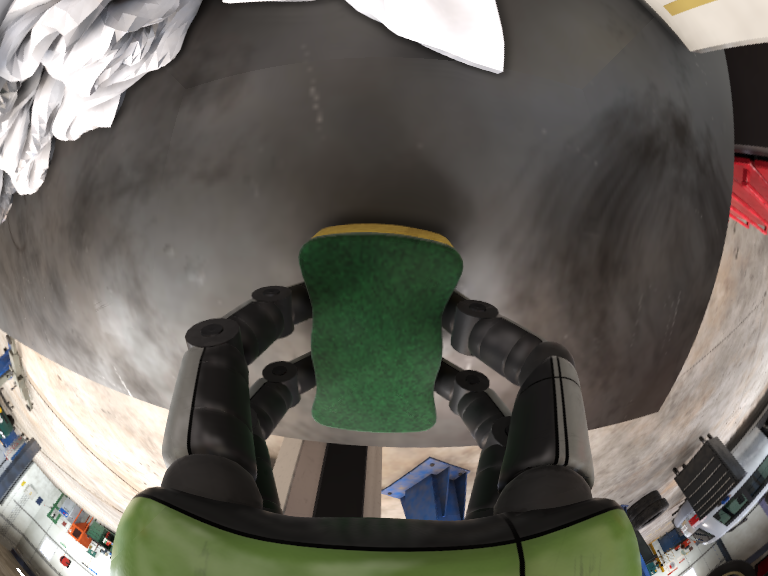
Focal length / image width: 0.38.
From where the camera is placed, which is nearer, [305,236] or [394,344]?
[394,344]

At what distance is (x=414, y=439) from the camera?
188 mm

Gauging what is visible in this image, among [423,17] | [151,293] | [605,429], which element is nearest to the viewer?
[423,17]

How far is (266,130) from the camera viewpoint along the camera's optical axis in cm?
11.9

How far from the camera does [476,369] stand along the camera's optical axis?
165 mm

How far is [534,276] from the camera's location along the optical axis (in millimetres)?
144

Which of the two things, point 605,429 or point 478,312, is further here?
point 605,429

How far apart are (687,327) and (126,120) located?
0.45 metres

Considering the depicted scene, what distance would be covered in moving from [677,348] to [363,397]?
274 mm

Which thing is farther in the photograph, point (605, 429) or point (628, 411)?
point (605, 429)

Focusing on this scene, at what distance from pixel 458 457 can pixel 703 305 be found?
1.55m

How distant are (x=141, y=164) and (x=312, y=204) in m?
0.12

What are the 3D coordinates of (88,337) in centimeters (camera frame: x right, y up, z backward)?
(-26.9, -4.5, -16.8)

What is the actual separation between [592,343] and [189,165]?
26.6 centimetres

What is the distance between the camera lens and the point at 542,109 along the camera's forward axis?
11.2cm

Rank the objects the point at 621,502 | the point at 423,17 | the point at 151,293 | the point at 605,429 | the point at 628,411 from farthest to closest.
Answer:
the point at 621,502, the point at 605,429, the point at 628,411, the point at 151,293, the point at 423,17

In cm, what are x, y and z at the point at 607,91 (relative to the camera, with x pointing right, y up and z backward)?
(12.5, 11.0, -10.4)

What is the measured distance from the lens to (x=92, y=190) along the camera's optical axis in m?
0.12

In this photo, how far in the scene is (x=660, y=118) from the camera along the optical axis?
10.4 centimetres

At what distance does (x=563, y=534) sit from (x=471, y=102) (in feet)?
0.49

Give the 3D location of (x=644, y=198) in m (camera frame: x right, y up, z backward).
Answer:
(0.160, 0.055, -0.124)

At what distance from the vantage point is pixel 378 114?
0.12 m

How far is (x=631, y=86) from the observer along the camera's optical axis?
0.10 metres
